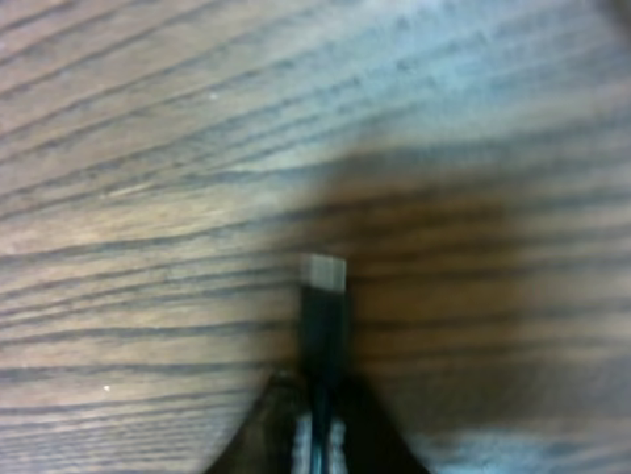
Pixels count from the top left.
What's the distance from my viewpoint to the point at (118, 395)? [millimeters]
Measured from the camera, the point at (118, 395) is 113 millimeters away.
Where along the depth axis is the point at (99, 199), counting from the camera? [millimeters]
The estimated depth of the point at (99, 199) from the camera is 107 millimeters.
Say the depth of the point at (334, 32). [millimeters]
Looking through the camera, the point at (334, 32) is about 91 millimeters away.
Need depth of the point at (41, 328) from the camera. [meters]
The point at (41, 328) sits 0.116 meters from the camera.
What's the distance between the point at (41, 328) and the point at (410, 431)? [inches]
A straight line from the point at (41, 328) to the point at (410, 431) would be 3.9 inches long.
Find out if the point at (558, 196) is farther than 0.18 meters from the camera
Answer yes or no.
no
